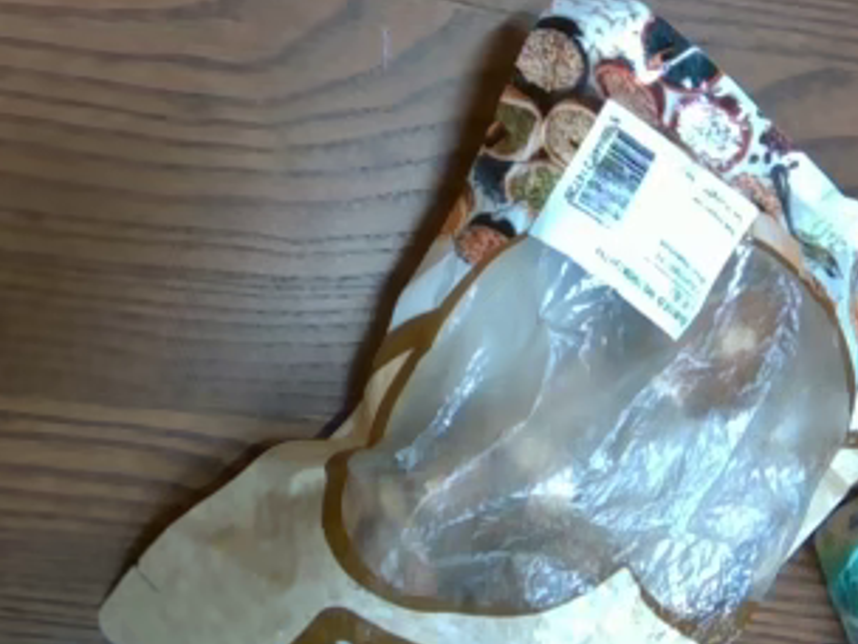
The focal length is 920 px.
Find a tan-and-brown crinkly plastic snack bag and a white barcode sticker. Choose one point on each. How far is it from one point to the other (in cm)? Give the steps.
Tan-and-brown crinkly plastic snack bag: pixel (438, 608), depth ≈ 22.4 cm
White barcode sticker: pixel (644, 218), depth ≈ 22.1 cm
Difference in the image plane ≈ 10.7 cm
Depth difference = 22.4 − 22.1 = 0.3 cm
Total distance = √(difference in the image plane² + depth difference²) = √(10.7² + 0.3²) = 10.7 cm
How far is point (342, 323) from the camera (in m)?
0.26
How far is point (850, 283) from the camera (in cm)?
23.5
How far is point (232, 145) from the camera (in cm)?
25.6
